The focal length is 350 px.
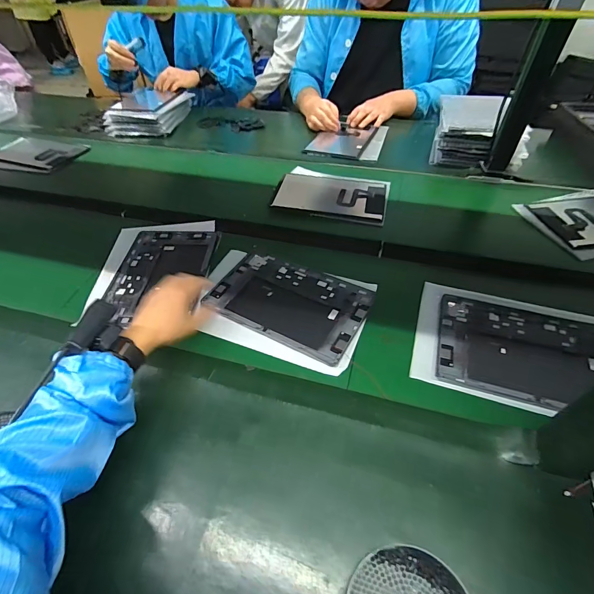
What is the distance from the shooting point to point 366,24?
119.3cm

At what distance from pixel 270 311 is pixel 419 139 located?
101.0 centimetres

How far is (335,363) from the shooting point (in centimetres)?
50.2

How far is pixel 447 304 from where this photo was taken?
584 millimetres

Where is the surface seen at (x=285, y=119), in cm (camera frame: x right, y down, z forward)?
(-5.2, -72.5, 148.7)

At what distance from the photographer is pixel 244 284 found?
61.7 centimetres

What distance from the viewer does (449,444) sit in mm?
419

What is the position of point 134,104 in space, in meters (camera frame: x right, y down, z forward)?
(-0.643, -0.753, 1.391)

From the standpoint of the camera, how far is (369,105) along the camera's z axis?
1140 millimetres

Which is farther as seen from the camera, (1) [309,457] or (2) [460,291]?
(2) [460,291]

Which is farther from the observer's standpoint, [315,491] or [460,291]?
[460,291]

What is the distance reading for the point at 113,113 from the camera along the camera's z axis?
3.558ft

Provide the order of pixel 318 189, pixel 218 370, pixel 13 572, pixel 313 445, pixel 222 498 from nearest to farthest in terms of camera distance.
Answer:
pixel 13 572
pixel 222 498
pixel 313 445
pixel 218 370
pixel 318 189

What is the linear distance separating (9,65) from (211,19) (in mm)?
1035

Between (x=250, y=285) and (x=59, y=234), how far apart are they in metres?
1.764

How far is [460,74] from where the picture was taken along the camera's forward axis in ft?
3.995

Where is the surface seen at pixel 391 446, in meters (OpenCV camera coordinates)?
(0.114, 0.182, 0.419)

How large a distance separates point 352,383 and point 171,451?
9.82 inches

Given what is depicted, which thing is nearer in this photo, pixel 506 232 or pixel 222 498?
pixel 222 498

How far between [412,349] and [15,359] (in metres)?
0.609

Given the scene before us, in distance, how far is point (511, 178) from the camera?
2.844 feet

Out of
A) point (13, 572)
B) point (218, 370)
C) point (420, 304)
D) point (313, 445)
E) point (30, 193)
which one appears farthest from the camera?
point (30, 193)

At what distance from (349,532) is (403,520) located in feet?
0.197
